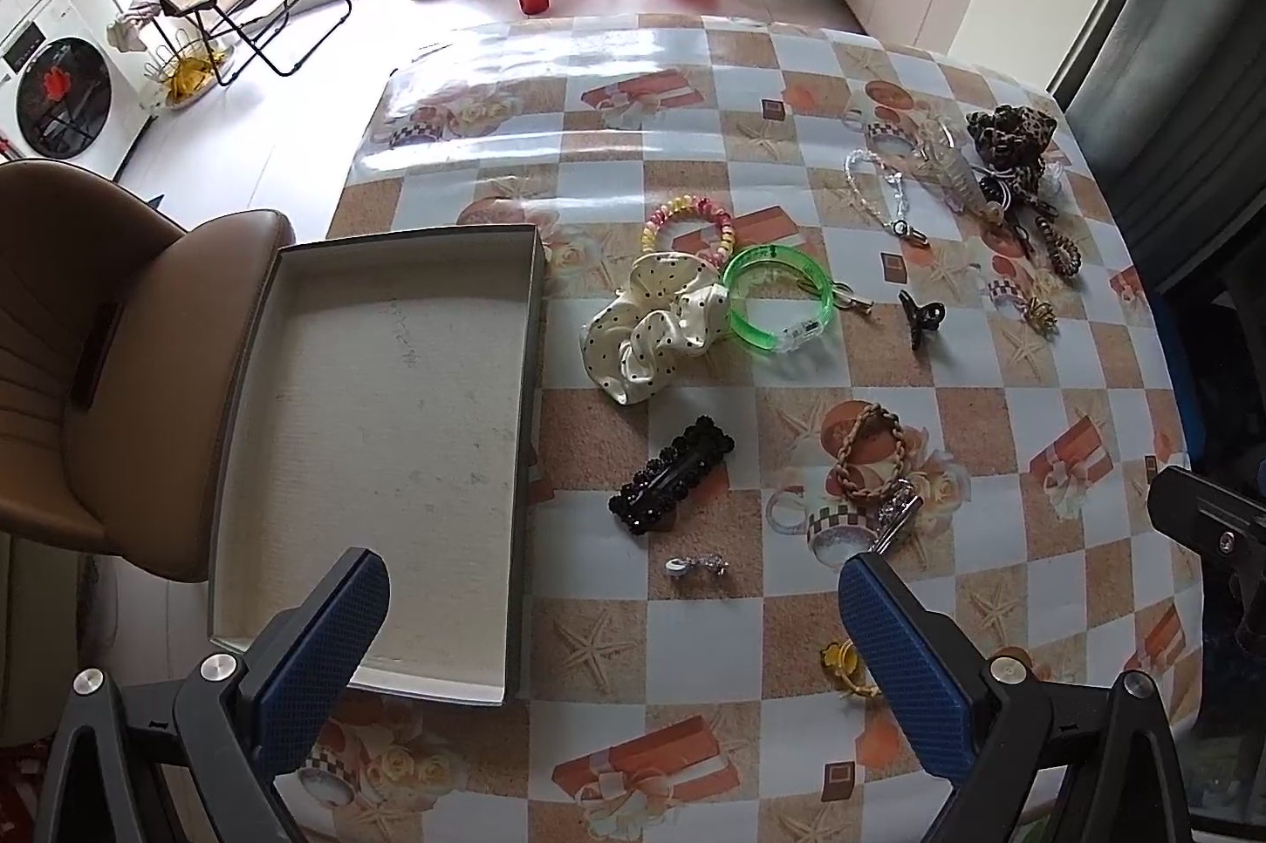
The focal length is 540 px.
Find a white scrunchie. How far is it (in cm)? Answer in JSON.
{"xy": [670, 312], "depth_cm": 30.1}
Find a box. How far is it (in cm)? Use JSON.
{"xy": [379, 426], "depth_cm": 32.9}
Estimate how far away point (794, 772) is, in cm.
24.5
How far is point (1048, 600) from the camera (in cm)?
26.5
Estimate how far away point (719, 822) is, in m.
0.235
